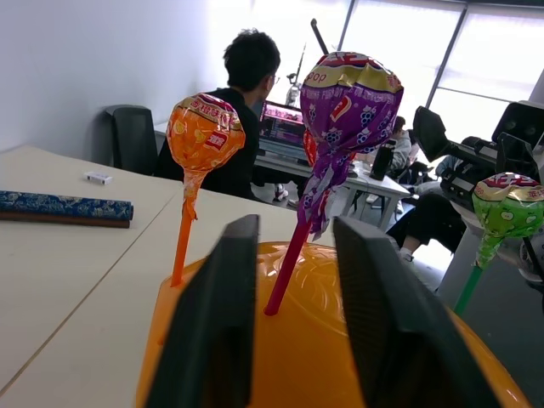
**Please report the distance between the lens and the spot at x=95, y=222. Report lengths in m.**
0.582

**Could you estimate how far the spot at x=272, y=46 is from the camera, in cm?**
109.8

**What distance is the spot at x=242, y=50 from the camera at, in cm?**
108.1

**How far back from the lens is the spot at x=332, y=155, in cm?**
11.9

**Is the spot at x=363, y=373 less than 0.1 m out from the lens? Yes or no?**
yes

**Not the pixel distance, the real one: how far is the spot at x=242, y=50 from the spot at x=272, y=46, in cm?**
10.0

